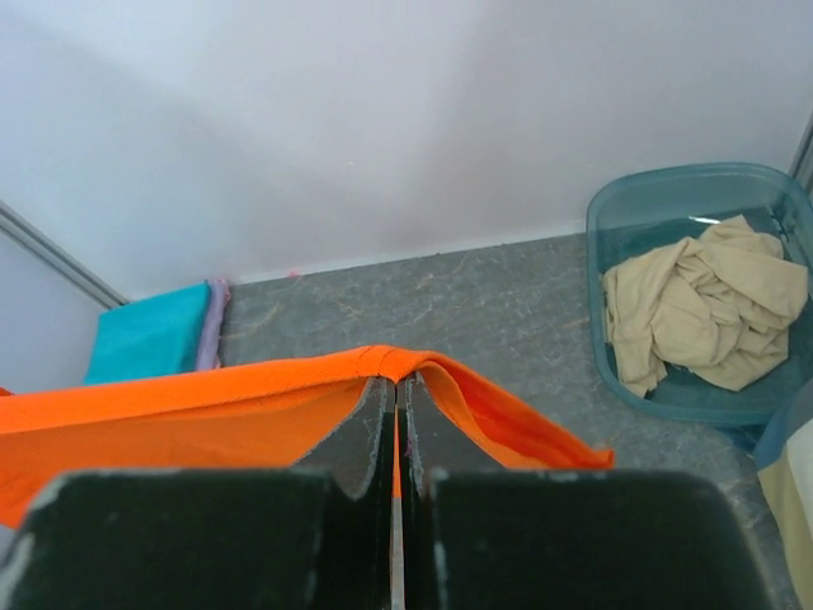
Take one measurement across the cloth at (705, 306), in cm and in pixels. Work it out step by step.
Physical size ≈ 18.2 cm
Opposite edges: (679, 241), (739, 389)
Size in pixels = √((739 - 679)² + (389 - 241)²) = 160 px
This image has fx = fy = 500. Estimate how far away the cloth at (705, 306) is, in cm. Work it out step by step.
Depth = focal length · physical size / size in pixels = 500 · 18.2 / 160 = 56.9 cm
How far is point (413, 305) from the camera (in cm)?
77.7
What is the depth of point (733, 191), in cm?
65.8
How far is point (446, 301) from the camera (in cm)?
76.1
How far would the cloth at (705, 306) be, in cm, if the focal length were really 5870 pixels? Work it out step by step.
Depth = focal length · physical size / size in pixels = 5870 · 18.2 / 160 = 667.7 cm
